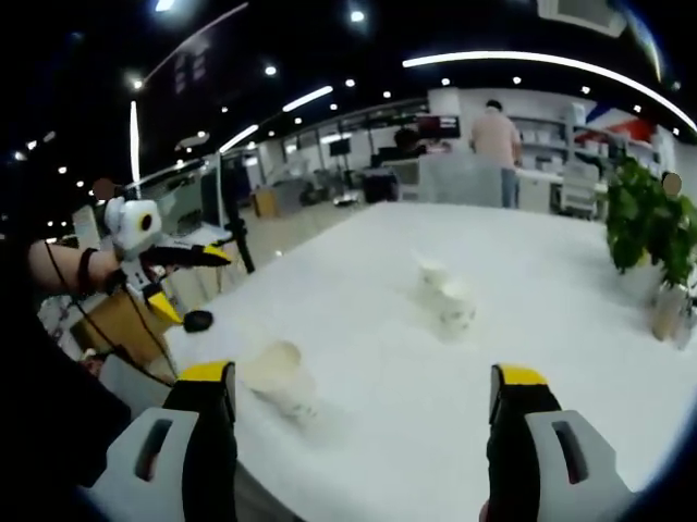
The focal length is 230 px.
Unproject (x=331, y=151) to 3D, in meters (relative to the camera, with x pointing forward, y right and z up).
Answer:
(4.509, -0.606, 2.435)

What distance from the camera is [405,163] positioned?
2.037 meters

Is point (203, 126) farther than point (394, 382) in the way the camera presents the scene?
Yes

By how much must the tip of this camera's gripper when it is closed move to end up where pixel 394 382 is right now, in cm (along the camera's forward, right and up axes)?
(15.7, 3.6, -10.5)

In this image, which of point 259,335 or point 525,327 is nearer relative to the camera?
point 525,327

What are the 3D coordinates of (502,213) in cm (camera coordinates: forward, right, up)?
(85.8, 62.5, 22.6)

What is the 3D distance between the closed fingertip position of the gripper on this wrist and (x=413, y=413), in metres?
0.175

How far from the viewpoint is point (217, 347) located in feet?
1.264

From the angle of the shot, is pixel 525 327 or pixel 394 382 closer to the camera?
pixel 394 382

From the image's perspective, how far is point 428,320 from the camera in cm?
38.5

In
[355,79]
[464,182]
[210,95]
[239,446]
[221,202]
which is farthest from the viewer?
[355,79]

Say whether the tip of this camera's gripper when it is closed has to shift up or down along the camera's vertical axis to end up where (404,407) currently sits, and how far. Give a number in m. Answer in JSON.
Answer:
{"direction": "down", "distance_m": 0.123}

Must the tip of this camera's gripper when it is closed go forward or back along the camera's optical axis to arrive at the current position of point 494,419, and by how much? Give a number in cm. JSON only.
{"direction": "back", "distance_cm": 6.1}

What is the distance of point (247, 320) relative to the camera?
0.461 metres

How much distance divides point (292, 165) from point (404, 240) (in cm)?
538.7

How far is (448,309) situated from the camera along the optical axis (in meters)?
0.314

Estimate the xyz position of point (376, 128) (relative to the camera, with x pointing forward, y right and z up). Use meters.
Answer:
(4.756, 0.384, 3.211)

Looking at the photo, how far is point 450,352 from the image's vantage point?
0.311 m

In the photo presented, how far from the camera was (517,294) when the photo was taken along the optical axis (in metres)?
0.393

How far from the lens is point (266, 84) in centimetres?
297.9

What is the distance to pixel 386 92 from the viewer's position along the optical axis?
4186mm

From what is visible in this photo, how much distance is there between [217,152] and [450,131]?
2.932 metres

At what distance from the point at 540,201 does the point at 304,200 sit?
467.5 cm

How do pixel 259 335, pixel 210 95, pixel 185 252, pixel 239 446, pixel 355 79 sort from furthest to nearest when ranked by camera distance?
pixel 355 79
pixel 210 95
pixel 259 335
pixel 185 252
pixel 239 446

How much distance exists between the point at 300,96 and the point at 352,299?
512.3 centimetres

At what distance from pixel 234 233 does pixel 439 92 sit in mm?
5190

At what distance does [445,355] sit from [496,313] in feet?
0.449
